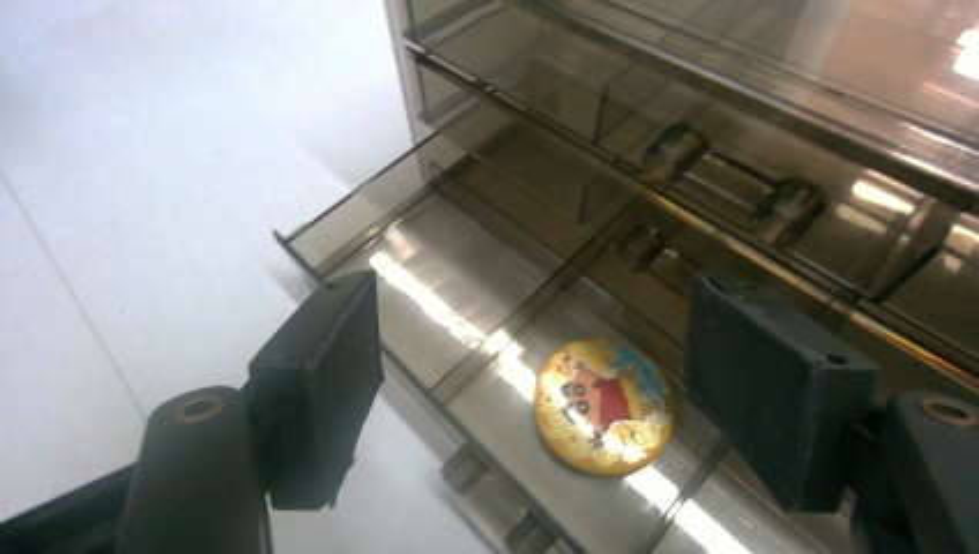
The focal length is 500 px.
**From this vantage point, how far off is the round cartoon badge in inches? Just the number.**
6.1

**I'm wondering whether the round cartoon badge is less wide than 3.9 inches. Reply YES or NO.**
YES.

